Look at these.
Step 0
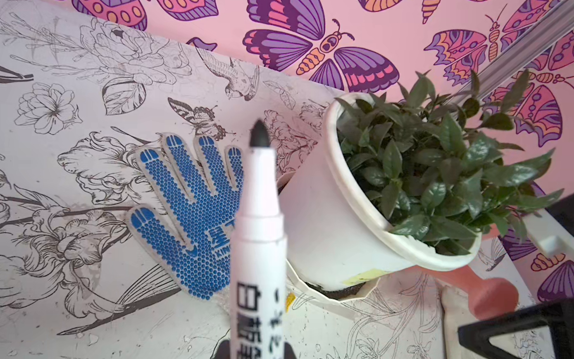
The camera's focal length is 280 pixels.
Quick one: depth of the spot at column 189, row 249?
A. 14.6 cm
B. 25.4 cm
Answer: B.
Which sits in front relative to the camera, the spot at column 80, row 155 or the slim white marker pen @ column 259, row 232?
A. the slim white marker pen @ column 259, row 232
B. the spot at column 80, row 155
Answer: A.
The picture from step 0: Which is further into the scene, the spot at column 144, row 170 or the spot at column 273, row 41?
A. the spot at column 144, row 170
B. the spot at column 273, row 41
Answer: B.
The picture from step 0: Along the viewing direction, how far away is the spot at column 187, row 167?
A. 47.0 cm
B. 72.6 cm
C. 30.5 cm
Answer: C.
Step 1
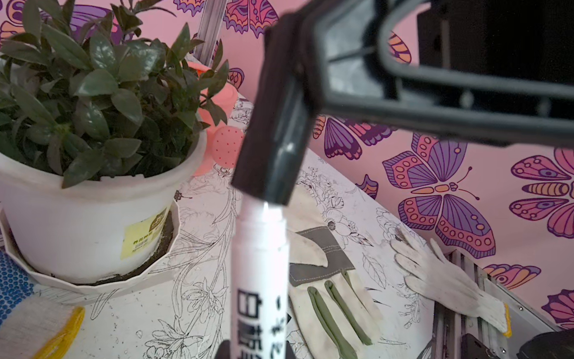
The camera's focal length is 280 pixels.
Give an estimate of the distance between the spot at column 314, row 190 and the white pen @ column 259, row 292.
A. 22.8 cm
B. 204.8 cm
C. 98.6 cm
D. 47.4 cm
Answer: D.
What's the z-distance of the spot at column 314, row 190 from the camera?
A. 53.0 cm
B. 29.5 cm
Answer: A.
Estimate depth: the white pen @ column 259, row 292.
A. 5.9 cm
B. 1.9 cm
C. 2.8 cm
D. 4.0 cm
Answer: A.
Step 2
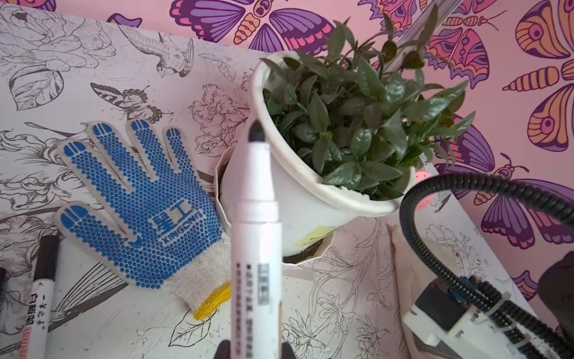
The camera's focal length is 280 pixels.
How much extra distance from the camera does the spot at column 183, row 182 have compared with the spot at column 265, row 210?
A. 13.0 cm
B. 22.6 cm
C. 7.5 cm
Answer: B.
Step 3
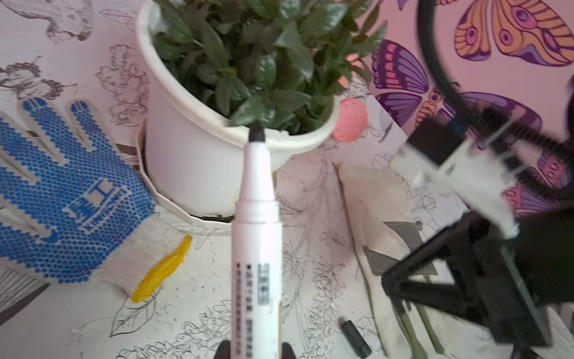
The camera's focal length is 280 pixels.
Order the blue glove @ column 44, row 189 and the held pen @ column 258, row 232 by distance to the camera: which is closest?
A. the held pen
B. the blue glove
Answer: A.
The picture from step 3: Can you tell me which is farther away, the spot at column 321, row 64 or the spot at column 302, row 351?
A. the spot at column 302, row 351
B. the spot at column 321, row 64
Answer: A.
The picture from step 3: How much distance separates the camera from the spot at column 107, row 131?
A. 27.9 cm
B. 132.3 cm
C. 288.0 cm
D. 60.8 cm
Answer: A.
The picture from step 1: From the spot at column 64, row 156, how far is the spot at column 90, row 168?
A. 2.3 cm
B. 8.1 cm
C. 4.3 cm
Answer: A.
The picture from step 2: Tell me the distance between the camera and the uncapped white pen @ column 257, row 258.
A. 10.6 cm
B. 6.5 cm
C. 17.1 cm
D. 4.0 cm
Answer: B.
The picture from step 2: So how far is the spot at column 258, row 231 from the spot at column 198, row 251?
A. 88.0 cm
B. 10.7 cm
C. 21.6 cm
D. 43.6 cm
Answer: C.
